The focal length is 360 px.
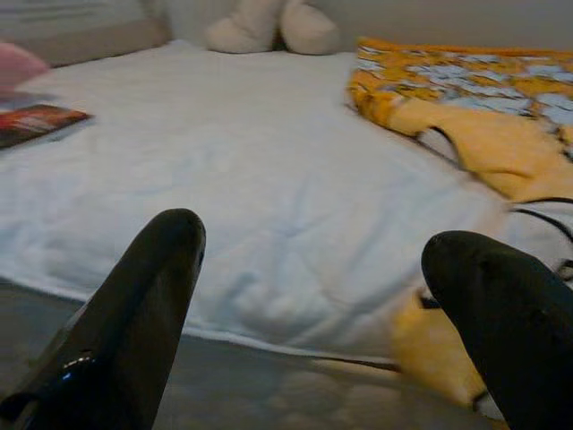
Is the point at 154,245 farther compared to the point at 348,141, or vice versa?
the point at 348,141

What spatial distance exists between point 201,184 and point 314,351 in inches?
8.99

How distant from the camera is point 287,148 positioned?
516 mm

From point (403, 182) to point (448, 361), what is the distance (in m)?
0.215

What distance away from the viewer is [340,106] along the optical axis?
0.687 meters

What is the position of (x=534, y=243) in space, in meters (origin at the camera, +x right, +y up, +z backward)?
(0.196, -0.024, -0.284)

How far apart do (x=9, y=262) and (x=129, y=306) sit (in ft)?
1.301

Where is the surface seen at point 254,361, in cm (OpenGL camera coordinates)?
(-2.8, -13.6, -33.2)

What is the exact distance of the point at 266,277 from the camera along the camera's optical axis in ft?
1.100

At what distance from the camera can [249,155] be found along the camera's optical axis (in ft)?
1.628

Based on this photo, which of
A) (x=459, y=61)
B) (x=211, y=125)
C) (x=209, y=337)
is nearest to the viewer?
(x=209, y=337)

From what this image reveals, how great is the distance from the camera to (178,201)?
40.4 cm

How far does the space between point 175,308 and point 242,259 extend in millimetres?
267

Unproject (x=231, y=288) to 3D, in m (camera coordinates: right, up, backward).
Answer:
(-0.050, -0.070, -0.332)

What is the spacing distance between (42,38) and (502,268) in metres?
1.145

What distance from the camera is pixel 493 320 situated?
0.246 ft

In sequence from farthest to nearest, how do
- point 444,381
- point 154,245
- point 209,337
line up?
point 209,337 → point 444,381 → point 154,245

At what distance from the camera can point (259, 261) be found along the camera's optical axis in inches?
13.53

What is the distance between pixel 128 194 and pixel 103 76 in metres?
0.630

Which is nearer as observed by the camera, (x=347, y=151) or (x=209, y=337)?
(x=209, y=337)

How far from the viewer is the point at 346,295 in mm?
319

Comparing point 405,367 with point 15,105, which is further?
point 15,105

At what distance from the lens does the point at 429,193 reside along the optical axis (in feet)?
1.333
